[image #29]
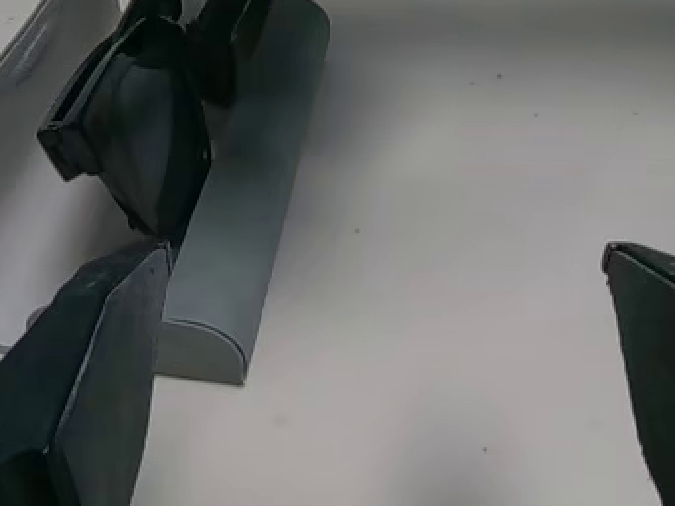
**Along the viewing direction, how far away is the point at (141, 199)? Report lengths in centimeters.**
19.7 centimetres

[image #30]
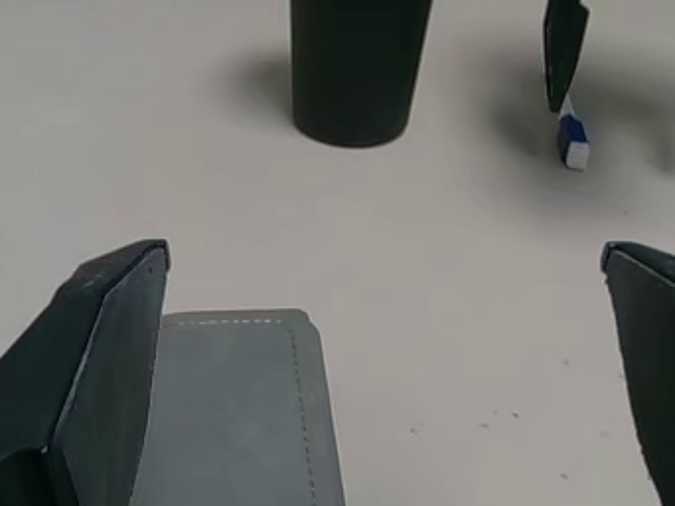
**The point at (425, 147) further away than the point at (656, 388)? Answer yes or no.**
Yes

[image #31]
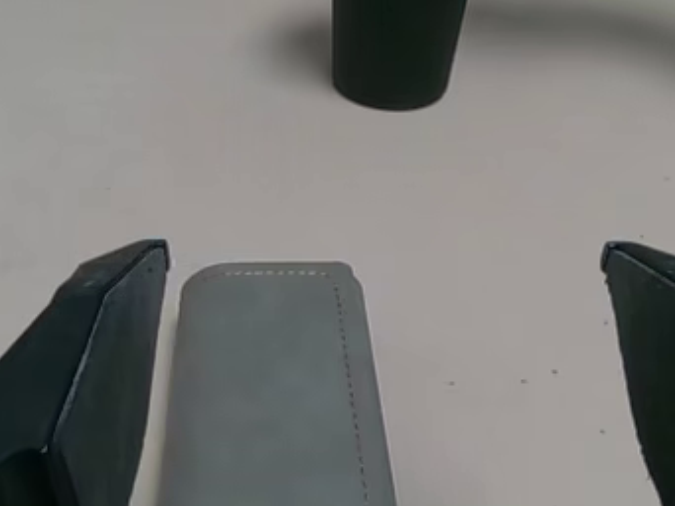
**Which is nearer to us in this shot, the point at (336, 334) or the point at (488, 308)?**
The point at (336, 334)

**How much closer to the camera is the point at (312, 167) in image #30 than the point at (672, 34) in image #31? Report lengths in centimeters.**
10.7 centimetres

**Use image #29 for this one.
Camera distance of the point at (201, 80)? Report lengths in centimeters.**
24.3 centimetres

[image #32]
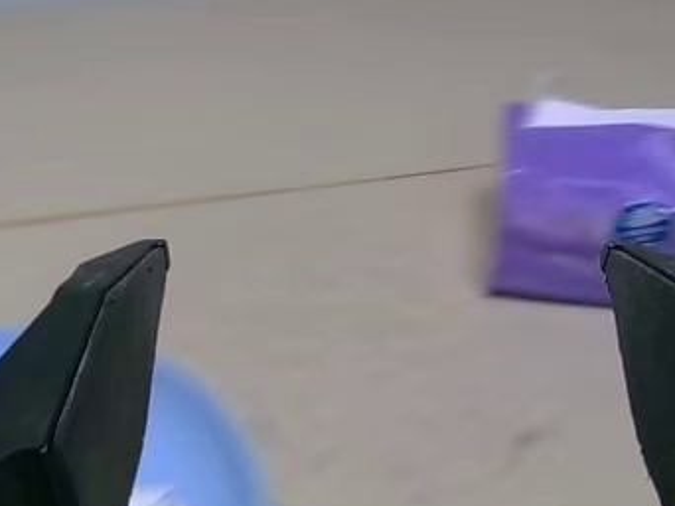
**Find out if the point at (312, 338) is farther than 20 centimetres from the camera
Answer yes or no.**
Yes

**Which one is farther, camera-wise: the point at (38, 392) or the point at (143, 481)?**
The point at (143, 481)

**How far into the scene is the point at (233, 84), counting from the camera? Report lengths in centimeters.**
61.1 centimetres

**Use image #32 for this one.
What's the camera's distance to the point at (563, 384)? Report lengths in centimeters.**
29.7 centimetres

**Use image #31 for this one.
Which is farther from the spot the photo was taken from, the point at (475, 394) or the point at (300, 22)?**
The point at (300, 22)

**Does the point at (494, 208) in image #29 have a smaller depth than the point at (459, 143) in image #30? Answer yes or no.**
Yes

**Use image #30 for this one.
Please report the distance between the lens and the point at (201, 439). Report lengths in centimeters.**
20.7 centimetres

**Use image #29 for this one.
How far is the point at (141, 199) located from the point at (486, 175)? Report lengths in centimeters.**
11.8 centimetres

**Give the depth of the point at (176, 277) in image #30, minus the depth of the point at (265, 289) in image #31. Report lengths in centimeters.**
5.4 centimetres

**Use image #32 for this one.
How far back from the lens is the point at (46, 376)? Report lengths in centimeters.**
8.4 centimetres

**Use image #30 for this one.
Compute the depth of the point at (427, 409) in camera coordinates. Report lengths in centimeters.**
25.1 centimetres

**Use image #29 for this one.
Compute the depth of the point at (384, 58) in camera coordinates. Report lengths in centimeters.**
30.4 centimetres

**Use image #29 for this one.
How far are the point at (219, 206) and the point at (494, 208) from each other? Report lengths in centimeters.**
8.8 centimetres

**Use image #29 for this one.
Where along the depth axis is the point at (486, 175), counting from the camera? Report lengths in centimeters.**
25.9 centimetres

